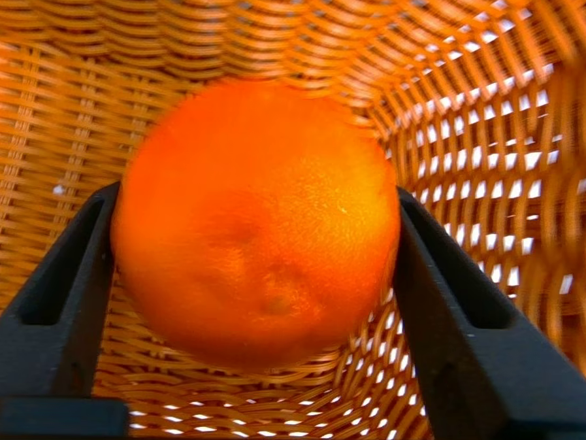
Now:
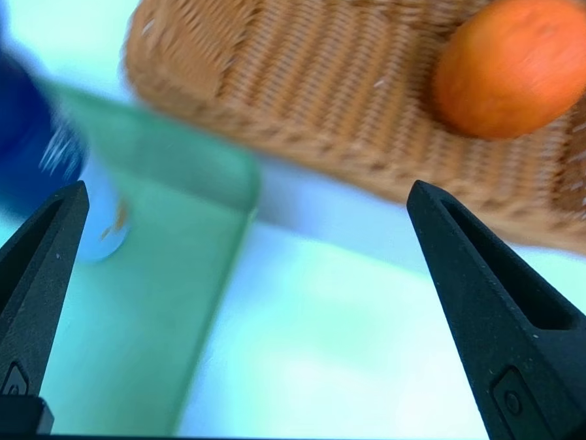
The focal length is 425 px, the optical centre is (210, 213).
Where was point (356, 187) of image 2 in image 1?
out of view
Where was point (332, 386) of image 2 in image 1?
out of view
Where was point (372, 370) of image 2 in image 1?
out of view
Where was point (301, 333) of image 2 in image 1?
out of view
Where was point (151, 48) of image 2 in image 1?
out of view
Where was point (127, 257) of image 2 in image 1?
out of view
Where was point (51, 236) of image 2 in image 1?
on the gripper
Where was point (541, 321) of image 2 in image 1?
on the gripper
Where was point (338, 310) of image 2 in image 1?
out of view
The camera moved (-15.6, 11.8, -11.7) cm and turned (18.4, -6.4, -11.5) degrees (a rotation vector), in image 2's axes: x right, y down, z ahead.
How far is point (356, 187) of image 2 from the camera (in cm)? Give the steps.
In image 1: out of view, so can't triangulate
Estimated depth ≈ 19.3 cm
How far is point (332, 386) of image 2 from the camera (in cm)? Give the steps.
In image 1: out of view, so can't triangulate
Estimated depth ≈ 24.1 cm
